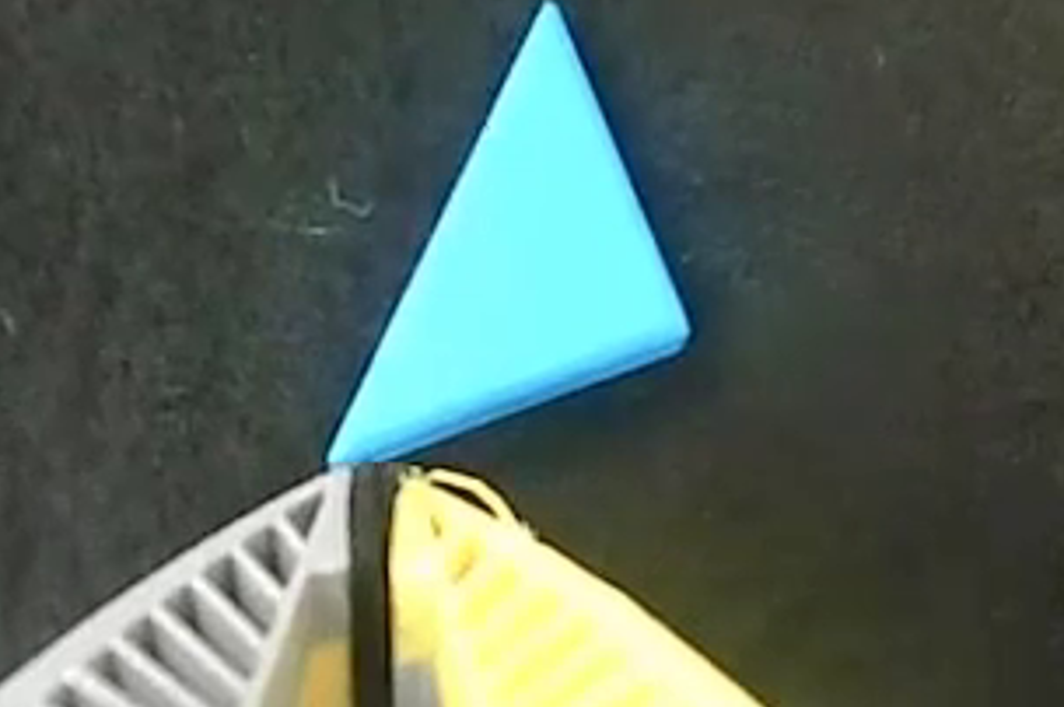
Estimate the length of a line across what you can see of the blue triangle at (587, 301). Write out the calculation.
Real size ~ 2.4 cm
Edge pixels: (434, 229), (681, 346)
Size in pixels = sqrt((681 - 434)**2 + (346 - 229)**2) = 273 px
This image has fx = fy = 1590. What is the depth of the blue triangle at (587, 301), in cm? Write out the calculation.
Depth = focal length * real size / size in pixels = 1590 * 2.4 / 273 = 14.0 cm
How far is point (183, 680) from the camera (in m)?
0.105
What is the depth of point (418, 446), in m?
0.143
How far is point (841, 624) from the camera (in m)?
0.139
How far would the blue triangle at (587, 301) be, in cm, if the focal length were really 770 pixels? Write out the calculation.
Depth = focal length * real size / size in pixels = 770 * 2.4 / 273 = 6.8 cm
